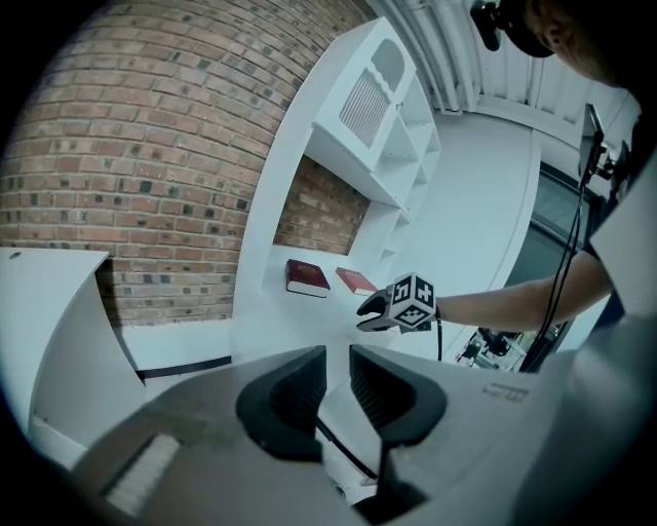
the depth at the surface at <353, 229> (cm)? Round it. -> 113 centimetres
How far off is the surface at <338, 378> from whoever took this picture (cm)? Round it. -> 29 centimetres
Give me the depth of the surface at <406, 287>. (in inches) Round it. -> 10 inches
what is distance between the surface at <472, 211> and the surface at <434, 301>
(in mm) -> 1283 millimetres
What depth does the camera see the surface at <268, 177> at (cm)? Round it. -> 46 centimetres
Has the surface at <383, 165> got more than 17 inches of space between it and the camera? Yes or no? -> Yes
